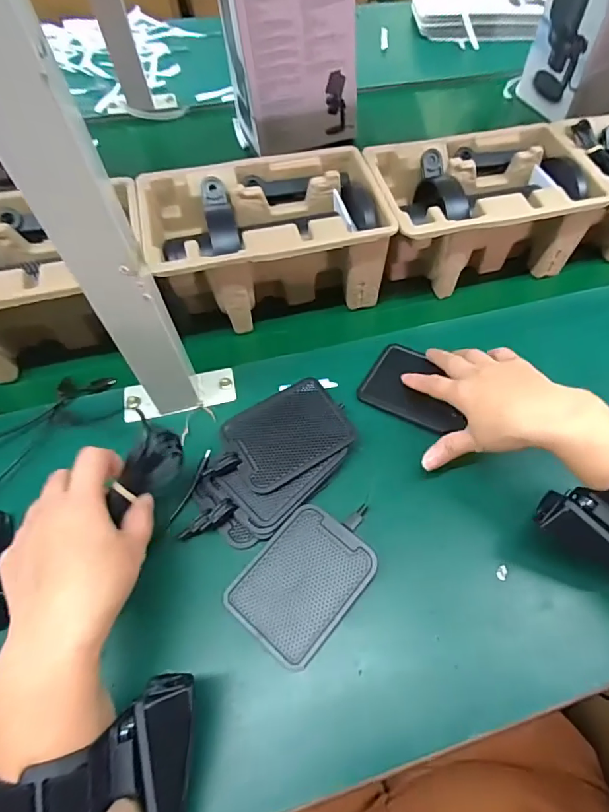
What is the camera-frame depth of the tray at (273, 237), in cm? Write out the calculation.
Edges: (137, 232), (397, 232)
Real size across the line of sight ≈ 27.2 cm
Size in the image = 397 - 137 = 260 px
Focal length ≈ 470 px
Depth = focal length · real size / size in the image = 470 · 27.2 / 260 = 49.2 cm
